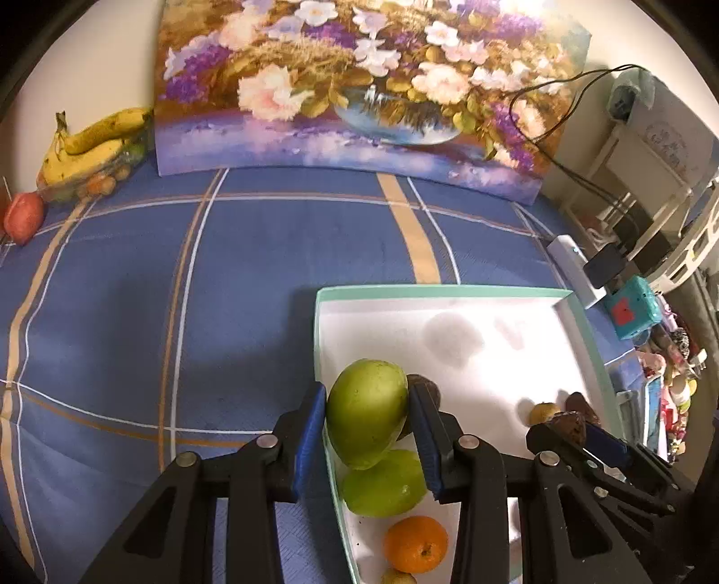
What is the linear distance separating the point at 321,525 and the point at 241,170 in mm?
359

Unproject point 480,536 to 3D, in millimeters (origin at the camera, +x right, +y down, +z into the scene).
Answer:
(25, 47, 41)

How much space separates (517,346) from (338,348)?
16.9 centimetres

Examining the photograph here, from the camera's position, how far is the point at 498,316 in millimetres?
244

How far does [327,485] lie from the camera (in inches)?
5.78

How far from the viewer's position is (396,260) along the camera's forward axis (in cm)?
24.2

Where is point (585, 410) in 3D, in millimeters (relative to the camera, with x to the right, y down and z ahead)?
(207, 88, 184)

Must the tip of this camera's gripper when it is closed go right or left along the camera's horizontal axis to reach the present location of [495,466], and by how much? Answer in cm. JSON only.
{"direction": "right", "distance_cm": 3.7}

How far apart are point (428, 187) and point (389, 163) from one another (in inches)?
2.41

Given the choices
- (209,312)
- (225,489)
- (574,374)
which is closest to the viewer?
(225,489)

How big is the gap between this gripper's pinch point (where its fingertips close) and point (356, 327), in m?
0.08

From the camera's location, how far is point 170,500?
49mm

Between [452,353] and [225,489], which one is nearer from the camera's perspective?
[225,489]

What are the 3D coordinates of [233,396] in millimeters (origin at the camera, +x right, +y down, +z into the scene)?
(-84, 53, 160)

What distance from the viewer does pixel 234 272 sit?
20.4 cm

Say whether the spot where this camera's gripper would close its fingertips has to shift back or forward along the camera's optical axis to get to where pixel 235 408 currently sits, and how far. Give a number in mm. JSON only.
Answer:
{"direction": "forward", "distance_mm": 27}

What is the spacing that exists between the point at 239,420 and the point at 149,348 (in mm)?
89

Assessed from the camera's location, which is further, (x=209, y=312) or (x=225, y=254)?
(x=225, y=254)

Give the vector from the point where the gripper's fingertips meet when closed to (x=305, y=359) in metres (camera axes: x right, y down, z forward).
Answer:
(-0.039, -0.005, 0.055)

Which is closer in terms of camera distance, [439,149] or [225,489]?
[225,489]

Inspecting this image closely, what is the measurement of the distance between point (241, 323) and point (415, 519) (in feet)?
0.57

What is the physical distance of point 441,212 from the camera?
30.8cm

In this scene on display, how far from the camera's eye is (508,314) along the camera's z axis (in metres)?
0.25

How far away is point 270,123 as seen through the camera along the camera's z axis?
251 mm

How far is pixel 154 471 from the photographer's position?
0.12 meters

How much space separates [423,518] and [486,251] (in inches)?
10.87

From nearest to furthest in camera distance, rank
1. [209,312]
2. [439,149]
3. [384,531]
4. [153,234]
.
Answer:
[384,531], [209,312], [153,234], [439,149]
